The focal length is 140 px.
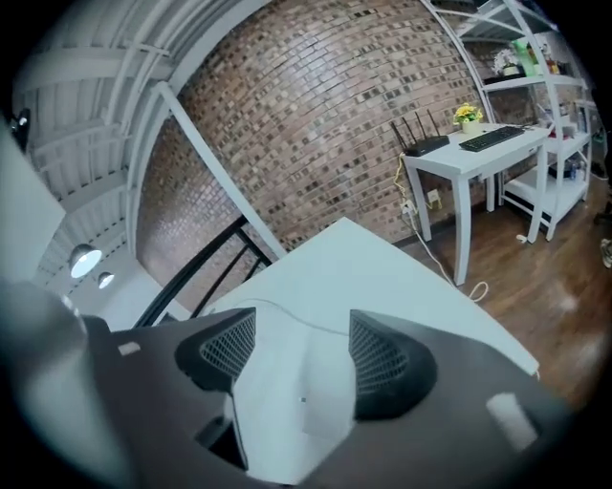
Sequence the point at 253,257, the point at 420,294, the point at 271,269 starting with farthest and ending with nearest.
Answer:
1. the point at 253,257
2. the point at 271,269
3. the point at 420,294

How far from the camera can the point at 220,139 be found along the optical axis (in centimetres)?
93.9

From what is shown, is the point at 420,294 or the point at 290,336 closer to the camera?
the point at 420,294

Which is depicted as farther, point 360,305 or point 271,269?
point 271,269

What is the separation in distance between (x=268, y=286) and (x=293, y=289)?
12.9 cm

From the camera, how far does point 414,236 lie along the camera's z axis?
106.8 centimetres

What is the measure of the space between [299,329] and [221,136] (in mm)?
1387

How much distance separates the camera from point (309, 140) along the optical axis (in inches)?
33.92

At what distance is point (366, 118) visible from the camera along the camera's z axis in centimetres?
70.7

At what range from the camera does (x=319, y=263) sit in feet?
1.302

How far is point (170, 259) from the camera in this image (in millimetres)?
2215

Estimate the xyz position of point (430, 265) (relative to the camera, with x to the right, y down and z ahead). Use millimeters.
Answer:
(976, 183, 902)

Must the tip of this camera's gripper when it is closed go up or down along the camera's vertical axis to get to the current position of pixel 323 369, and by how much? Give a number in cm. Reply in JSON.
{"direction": "down", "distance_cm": 13.7}

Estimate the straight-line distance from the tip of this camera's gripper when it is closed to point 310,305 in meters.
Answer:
0.206

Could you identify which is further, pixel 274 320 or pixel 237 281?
pixel 237 281

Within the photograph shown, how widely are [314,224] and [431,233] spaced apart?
102.9cm

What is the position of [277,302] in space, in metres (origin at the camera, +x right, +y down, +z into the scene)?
(-0.071, 0.162, 0.364)

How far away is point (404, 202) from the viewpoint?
94.3 cm

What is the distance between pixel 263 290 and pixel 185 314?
5731mm

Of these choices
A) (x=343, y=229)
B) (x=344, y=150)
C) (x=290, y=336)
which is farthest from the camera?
(x=344, y=150)

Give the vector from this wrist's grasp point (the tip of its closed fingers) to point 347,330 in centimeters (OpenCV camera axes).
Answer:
(7.6, 9.0, 9.7)

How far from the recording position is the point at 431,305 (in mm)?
152

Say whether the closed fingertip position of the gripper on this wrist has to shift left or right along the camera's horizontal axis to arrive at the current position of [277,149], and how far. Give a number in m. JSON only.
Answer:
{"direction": "left", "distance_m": 0.184}

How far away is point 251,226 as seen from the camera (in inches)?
53.72

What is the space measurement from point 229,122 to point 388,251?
1335 mm

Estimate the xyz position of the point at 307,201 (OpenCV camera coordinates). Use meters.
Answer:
(0.024, -0.312, 1.117)

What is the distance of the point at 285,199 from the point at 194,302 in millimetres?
4002
